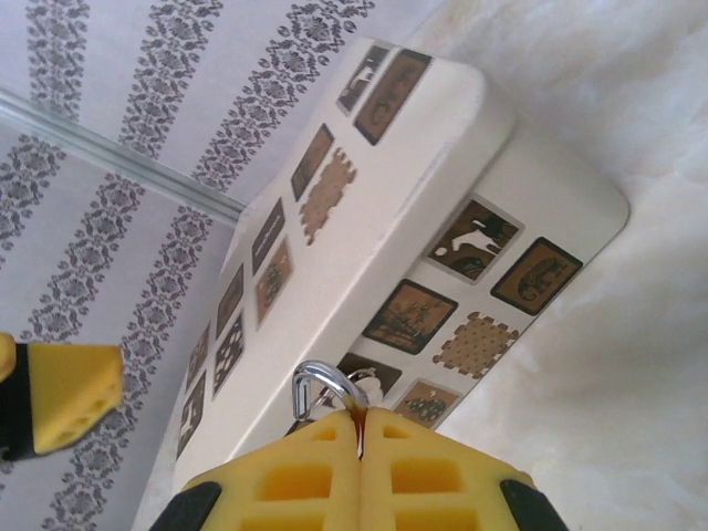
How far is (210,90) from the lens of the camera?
0.619 m

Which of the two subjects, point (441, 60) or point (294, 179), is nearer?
point (441, 60)

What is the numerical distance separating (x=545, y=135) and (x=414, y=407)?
0.121 meters

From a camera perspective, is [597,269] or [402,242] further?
[597,269]

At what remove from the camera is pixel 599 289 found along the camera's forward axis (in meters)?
0.162

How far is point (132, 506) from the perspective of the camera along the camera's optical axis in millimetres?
670

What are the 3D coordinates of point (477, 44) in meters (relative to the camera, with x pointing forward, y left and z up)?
(0.312, -0.089, 0.163)

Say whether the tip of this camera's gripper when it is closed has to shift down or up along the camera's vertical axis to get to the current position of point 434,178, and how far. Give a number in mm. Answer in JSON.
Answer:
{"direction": "up", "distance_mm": 63}

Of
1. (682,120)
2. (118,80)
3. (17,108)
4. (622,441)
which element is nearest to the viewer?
(622,441)

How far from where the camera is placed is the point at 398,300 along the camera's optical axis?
0.516ft

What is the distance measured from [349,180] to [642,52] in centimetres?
14.1

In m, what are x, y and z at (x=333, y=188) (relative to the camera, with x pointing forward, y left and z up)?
(0.192, 0.009, 0.036)

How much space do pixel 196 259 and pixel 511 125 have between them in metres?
0.784

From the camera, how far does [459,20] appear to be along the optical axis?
0.352m

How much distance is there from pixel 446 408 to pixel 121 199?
0.770 meters

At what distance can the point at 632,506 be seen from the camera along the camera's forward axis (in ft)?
0.417

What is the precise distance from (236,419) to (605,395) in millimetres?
143

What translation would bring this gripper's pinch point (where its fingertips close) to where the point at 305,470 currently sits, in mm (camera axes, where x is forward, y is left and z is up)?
(-23, 9, 3)

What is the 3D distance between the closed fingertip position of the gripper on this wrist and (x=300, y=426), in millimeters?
94

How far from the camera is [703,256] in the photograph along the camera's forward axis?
0.450ft

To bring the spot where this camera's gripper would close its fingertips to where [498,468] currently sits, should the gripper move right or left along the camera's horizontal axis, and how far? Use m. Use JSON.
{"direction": "right", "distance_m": 0.022}

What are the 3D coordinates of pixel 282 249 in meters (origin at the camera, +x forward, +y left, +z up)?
(0.220, 0.036, 0.010)

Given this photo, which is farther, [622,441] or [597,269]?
[597,269]

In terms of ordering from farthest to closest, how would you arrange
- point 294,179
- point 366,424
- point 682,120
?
point 294,179 > point 682,120 > point 366,424

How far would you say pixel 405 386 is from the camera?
18.2 cm

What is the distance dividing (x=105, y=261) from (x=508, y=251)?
0.759m

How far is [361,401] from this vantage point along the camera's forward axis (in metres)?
0.090
